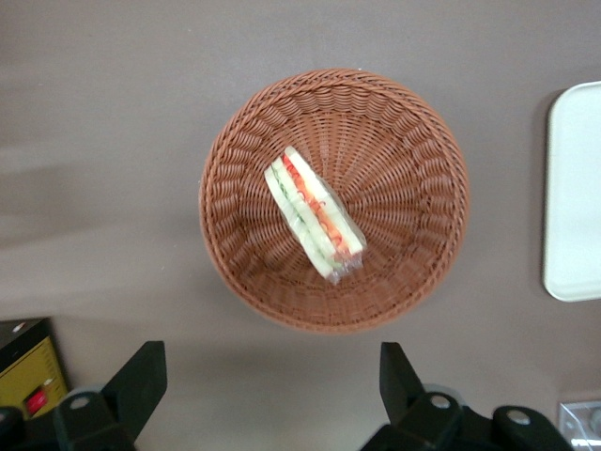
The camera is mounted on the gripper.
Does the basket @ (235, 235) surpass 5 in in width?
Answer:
yes
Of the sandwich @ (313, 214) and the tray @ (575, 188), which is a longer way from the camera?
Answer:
tray
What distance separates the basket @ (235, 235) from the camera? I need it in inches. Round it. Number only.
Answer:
17
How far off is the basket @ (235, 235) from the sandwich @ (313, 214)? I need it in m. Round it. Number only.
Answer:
0.12
